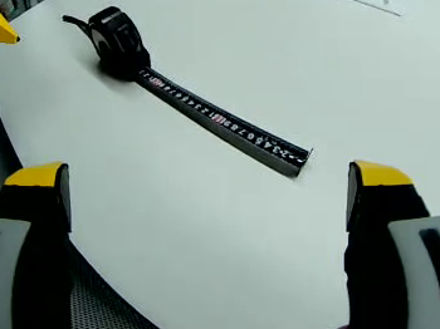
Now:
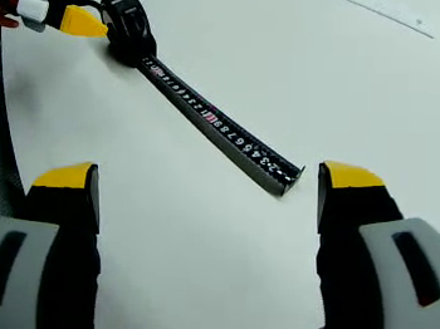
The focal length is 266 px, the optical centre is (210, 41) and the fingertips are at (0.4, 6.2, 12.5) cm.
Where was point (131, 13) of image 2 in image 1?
[124, 29]
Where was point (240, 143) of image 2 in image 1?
[252, 138]
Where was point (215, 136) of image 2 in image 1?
[227, 134]
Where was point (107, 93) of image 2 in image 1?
[111, 109]
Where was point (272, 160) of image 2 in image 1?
[282, 147]
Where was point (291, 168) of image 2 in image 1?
[300, 152]
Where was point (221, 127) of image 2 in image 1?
[231, 126]
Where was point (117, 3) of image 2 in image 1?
[108, 21]
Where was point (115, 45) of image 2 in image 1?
[108, 62]
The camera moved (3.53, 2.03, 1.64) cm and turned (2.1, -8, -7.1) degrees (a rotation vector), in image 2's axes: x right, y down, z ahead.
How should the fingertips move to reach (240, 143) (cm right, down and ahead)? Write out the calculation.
In image 1: (252, 138)
Lens distortion: small
With the camera's turn undone = (252, 138) rotated by (-2.1, 8, 7.1) degrees = (278, 159)
Parallax in x = 278 - 240 = 38 px
Pixels from centre = 278 - 210 = 68 px
Depth = (focal length · move right - pixels from centre · move ahead) / parallax = (266 · 3.53 - 68 · 1.64) / 38 = (938.98 - 111.52) / 38 = 827.46 / 38 = 21.8 cm
Right of the camera ≈ 2.6 cm
Down from the camera ≈ 8.9 cm
Offset = (right, down, depth) - fingertips = (2.6, 8.9, 21.8) - (0.4, 6.2, 12.5) = (2.2, 2.7, 9.3) cm
Between the fingers? no
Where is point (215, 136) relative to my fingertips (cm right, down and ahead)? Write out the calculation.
In image 1: (227, 134)
Lens distortion: small
With the camera's turn undone = (227, 134) rotated by (-2.1, 8, 7.1) degrees = (253, 150)
Parallax in x = 253 - 215 = 38 px
Pixels from centre = 253 - 210 = 43 px
Depth = (focal length · move right - pixels from centre · move ahead) / parallax = (266 · 3.53 - 43 · 1.64) / 38 = (938.98 - 70.52) / 38 = 868.46 / 38 = 22.9 cm
Right of the camera ≈ 0.4 cm
Down from the camera ≈ 8.5 cm
Offset = (right, down, depth) - fingertips = (0.4, 8.5, 22.9) - (0.4, 6.2, 12.5) = (0.0, 2.3, 10.4) cm
Between the fingers? no
